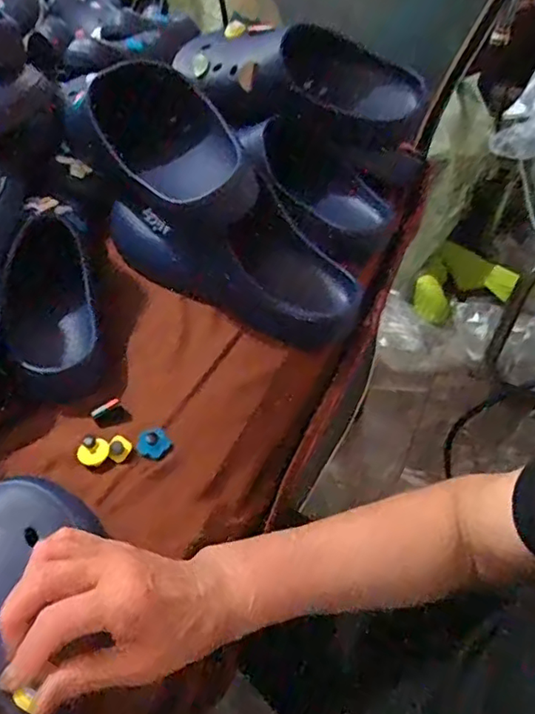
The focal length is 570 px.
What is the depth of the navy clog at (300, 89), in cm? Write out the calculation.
Edges: (174, 57), (427, 102)
Physical size ≈ 29.0 cm
Apparent size = √((427 − 174)² + (102 − 57)²) = 257 px
Distance = focal length × physical size ÷ apparent size = 570 × 29.0 ÷ 257 = 64.3 cm
